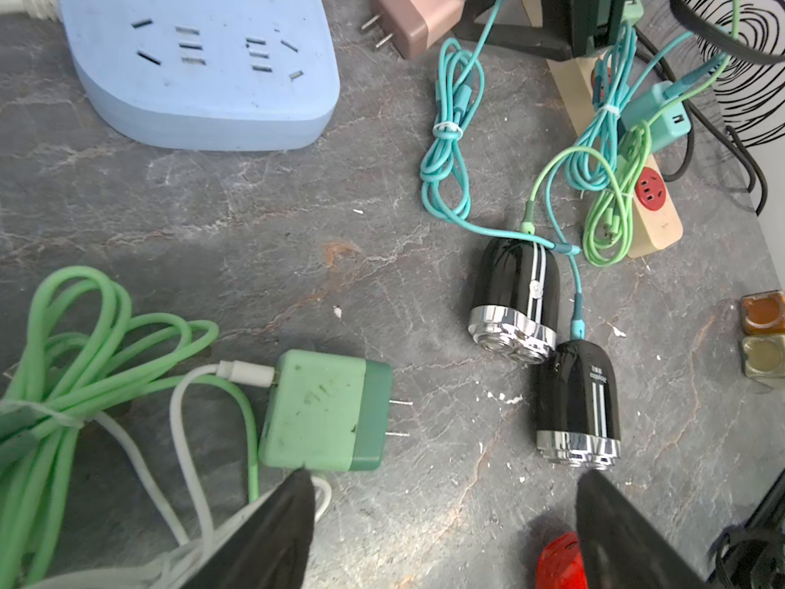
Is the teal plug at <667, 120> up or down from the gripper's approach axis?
up
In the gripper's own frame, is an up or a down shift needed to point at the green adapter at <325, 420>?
down
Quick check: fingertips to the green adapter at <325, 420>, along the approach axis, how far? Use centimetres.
4.4 centimetres
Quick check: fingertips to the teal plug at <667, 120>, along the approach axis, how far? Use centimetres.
22.9 centimetres
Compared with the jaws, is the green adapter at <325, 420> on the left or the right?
left
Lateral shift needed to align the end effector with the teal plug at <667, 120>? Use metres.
0.161 metres right
